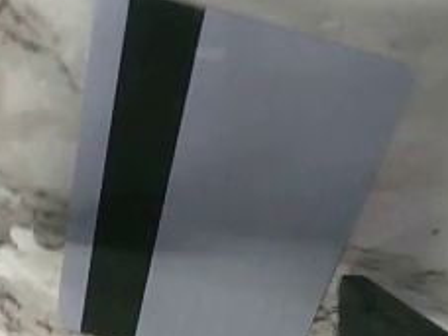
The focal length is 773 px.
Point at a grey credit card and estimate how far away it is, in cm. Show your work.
Pixel: (234, 191)
Edges: (76, 151), (351, 234)
Span in the image = sqrt((351 - 76)**2 + (234 - 151)**2) = 287 px
Real span ~ 5.5 cm
Depth = focal length * real span / span in the image = 773 * 5.5 / 287 = 14.8 cm
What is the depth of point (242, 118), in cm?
13.7
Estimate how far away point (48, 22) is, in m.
0.14
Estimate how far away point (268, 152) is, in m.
0.14
